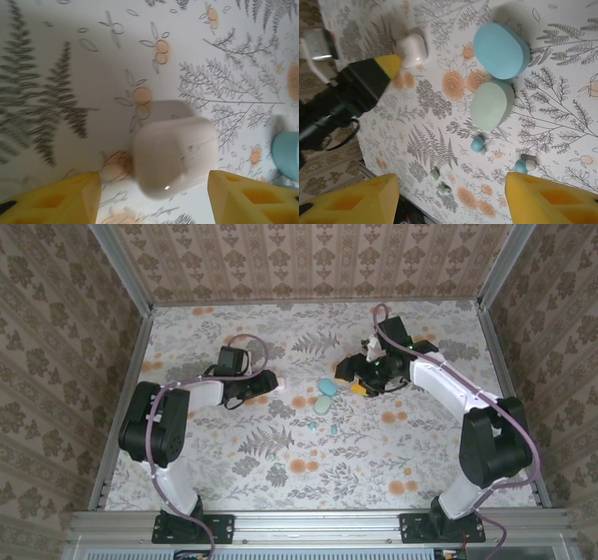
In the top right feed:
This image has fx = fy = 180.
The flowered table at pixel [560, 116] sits 0.17 meters from the camera.
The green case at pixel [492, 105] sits 0.19 meters from the camera.
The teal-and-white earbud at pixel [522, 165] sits 0.20 meters from the camera.
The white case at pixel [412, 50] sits 0.27 meters from the camera.
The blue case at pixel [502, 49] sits 0.17 meters from the camera.
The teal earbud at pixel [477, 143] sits 0.24 meters from the camera.
